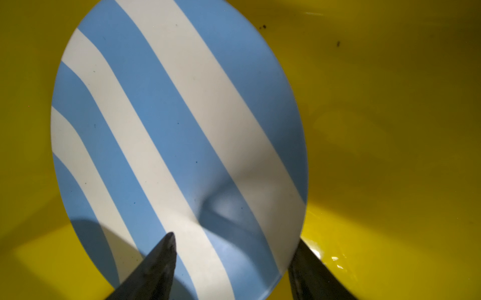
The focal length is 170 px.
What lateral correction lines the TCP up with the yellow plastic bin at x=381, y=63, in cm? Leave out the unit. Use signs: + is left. -8.5
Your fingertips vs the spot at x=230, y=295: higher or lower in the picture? higher
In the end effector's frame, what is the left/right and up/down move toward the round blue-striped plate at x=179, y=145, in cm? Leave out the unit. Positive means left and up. 3.0, 4.3
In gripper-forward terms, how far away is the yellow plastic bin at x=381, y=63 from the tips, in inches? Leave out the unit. 1.6
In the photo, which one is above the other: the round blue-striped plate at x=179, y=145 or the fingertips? the round blue-striped plate at x=179, y=145
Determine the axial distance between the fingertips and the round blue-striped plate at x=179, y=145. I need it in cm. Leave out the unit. 2.9
